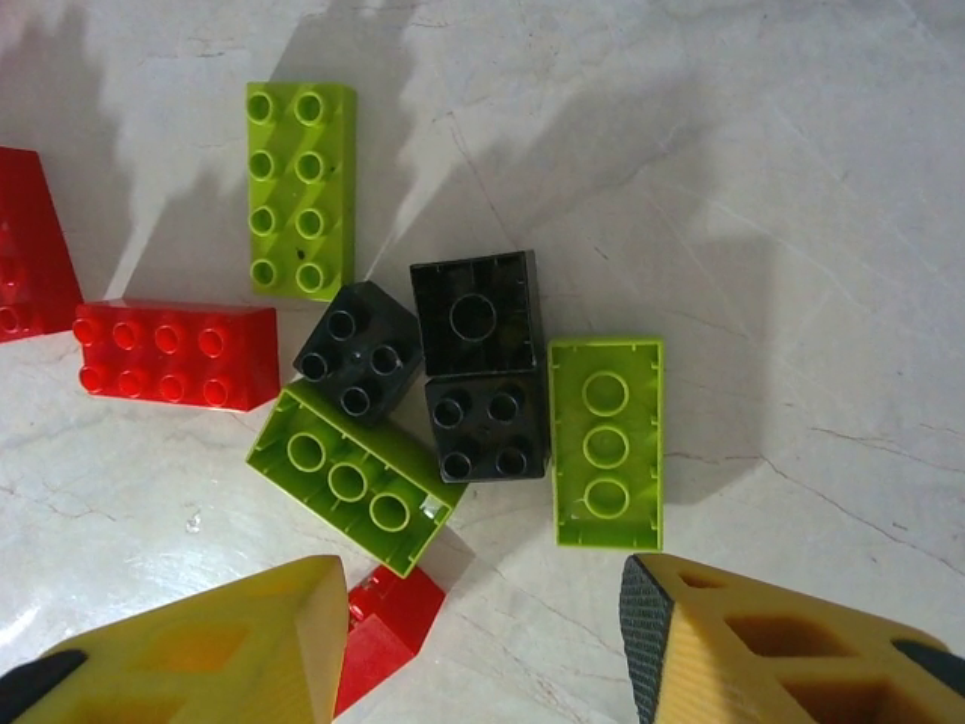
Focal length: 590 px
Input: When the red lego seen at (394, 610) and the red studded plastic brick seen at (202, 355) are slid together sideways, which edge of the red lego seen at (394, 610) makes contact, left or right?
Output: left
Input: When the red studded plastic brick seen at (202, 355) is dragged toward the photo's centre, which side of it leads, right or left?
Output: right
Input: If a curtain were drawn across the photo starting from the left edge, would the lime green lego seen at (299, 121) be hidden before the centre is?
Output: yes
